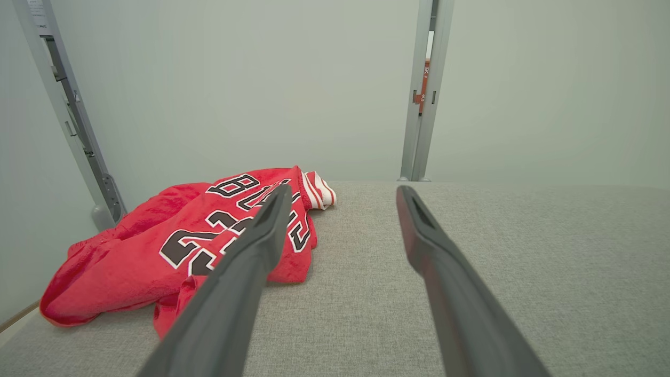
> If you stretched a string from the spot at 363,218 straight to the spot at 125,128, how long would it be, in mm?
Around 812 millimetres.
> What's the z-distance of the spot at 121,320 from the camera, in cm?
Around 24.3 centimetres.
